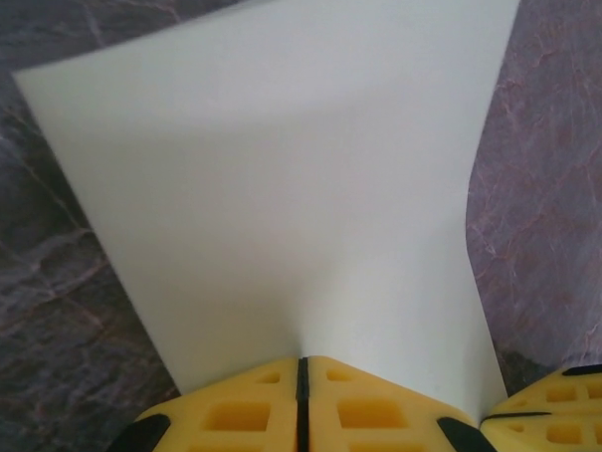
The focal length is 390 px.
Between point (240, 35) and point (406, 368), the lens is nearest to point (240, 35).
Between point (559, 96) and point (408, 142), the lens is nearest to point (408, 142).
Between point (594, 349) and point (59, 228), the lens is nearest to point (59, 228).
Point (194, 290) is at a depth of 78 millimetres.
As the crow flies, point (194, 290) to point (240, 35) is 52 millimetres.
The estimated distance from point (594, 349) to point (408, 142) is 184 millimetres.
